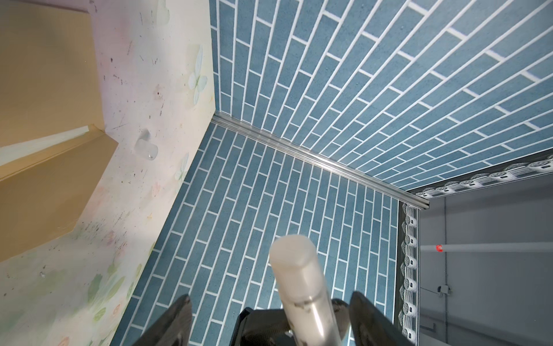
(1) Does the letter near column 45, row 147 appear somewhere other than right of the photo's centre?
Solution: yes
(2) Which word, right or left, makes 'the letter near column 45, row 147 is not to the ___ of the gripper' true from the camera's view?
Solution: right
